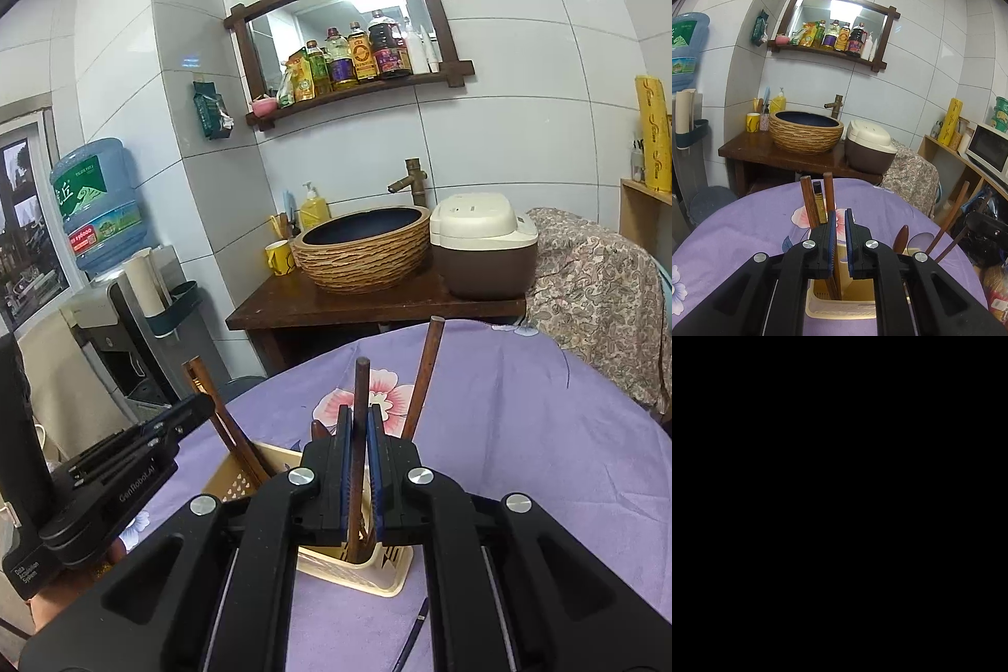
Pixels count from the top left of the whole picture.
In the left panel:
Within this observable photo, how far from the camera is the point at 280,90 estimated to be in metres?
0.80

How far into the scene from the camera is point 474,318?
638 millimetres

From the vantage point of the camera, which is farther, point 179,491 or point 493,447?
point 179,491

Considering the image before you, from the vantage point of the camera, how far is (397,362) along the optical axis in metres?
0.51

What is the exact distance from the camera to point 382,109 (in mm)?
830

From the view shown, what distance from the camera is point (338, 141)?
937mm

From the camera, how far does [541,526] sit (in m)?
0.05

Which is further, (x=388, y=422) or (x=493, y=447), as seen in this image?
(x=388, y=422)

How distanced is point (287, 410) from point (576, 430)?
421 millimetres

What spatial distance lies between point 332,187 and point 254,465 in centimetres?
101.6

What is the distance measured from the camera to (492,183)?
857 millimetres

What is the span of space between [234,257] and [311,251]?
32.6 cm

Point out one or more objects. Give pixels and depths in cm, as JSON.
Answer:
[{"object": "dark wooden utensil handle", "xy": [360, 388], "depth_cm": 13.5}]

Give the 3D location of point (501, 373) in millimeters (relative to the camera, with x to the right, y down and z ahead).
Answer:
(240, 57, 417)

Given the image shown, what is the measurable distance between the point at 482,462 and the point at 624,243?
615 millimetres

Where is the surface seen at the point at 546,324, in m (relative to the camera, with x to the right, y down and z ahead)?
(0.458, -0.025, 0.584)

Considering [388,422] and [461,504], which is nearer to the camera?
[461,504]

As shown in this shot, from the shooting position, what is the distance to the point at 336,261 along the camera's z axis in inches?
28.32
